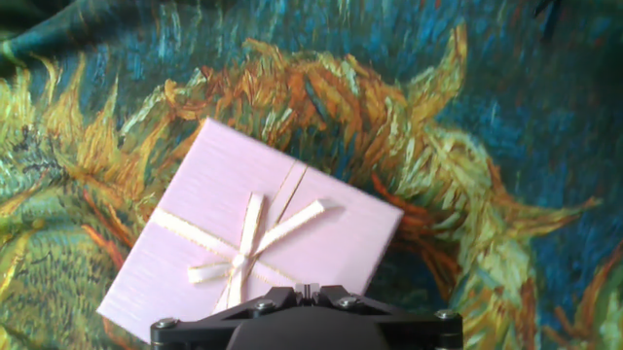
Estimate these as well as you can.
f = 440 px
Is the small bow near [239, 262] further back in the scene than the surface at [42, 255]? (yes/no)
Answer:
No
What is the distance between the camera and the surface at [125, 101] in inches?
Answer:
15.6in
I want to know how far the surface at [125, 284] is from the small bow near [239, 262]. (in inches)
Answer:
2.9in
